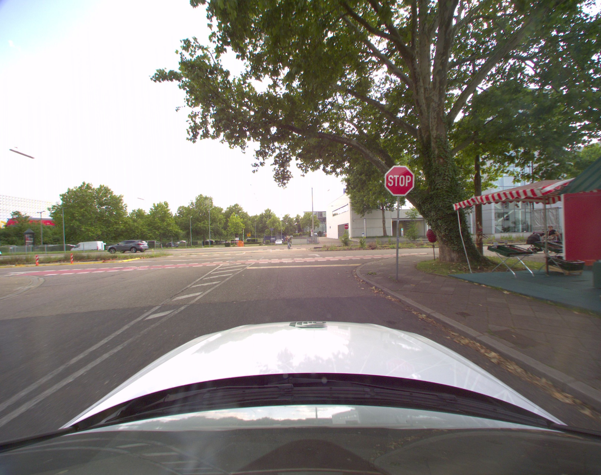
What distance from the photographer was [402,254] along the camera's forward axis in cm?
1577

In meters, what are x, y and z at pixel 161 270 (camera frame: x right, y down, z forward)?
(-7.29, 1.72, 11.41)

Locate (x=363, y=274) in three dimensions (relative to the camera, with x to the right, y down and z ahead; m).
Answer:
(2.23, 1.44, 8.50)

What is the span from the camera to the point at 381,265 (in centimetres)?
1060

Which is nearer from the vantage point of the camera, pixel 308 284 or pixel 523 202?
pixel 308 284

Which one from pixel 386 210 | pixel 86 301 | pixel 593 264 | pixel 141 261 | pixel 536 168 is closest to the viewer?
pixel 593 264

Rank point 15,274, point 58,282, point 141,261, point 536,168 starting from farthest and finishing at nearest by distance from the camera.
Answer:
point 141,261, point 15,274, point 536,168, point 58,282

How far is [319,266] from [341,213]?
4246cm

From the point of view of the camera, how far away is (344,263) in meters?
11.9

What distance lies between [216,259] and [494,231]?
48.3m

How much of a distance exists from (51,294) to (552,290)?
13.3 m

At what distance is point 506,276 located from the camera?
245 inches

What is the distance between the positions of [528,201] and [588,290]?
4311mm

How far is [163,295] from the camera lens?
6.11 m

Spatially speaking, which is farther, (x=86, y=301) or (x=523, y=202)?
(x=523, y=202)

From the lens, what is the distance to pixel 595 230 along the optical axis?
4.27 m

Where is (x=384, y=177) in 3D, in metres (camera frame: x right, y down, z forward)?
(2.42, -1.76, 6.82)

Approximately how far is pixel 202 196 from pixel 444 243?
268 feet

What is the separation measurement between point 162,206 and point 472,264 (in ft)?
246

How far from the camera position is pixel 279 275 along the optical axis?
8702 mm

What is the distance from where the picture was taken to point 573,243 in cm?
431

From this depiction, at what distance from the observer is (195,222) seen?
7745cm

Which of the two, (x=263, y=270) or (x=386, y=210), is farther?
(x=386, y=210)
